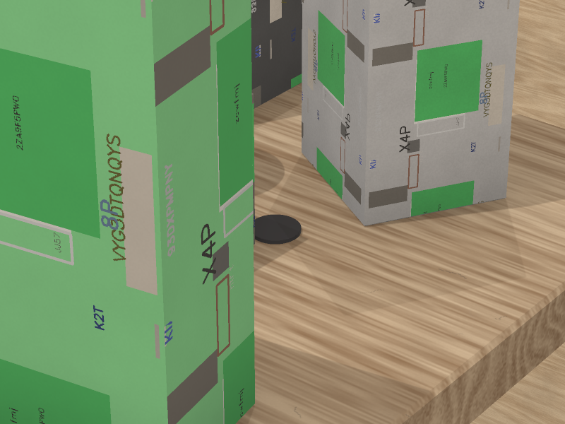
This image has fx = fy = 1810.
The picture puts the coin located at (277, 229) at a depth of 73.0 centimetres.
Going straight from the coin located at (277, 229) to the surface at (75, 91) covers 21.3 centimetres.
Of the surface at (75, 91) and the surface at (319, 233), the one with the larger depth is the surface at (319, 233).
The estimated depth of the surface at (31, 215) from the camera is 56.2 centimetres.
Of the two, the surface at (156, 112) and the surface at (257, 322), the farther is the surface at (257, 322).
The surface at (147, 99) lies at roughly 51.8 centimetres from the camera.
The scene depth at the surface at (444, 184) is 74.0 centimetres.
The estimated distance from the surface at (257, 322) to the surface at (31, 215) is 13.8 centimetres.
